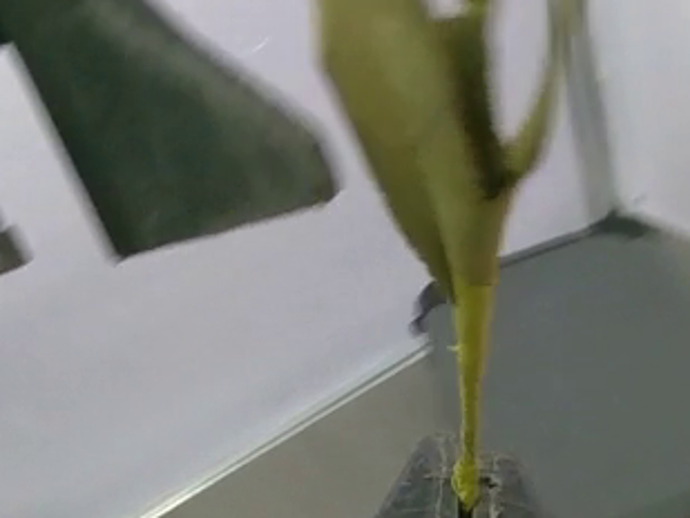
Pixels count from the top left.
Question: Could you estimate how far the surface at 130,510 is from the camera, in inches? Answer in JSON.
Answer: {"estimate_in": 36.3}

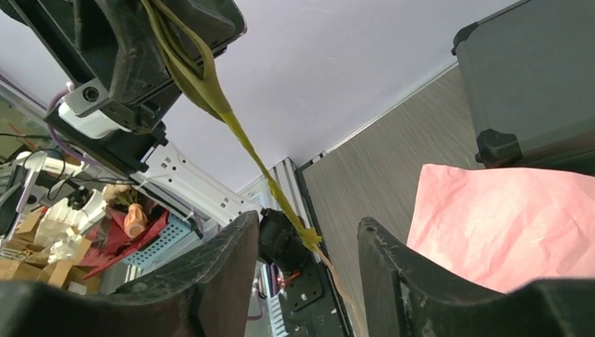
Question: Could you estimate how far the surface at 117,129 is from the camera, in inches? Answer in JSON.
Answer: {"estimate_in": 19.3}

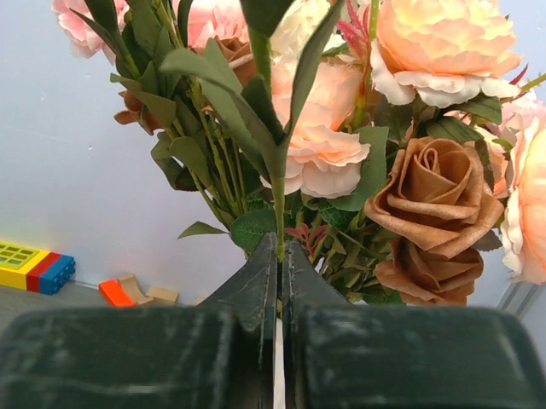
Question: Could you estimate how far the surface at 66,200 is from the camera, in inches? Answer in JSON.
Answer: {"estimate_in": 23.1}

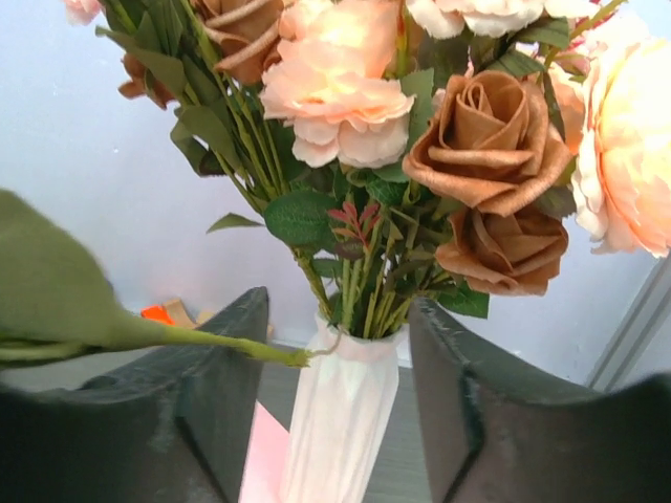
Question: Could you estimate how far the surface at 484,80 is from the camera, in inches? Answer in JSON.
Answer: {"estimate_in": 5.3}

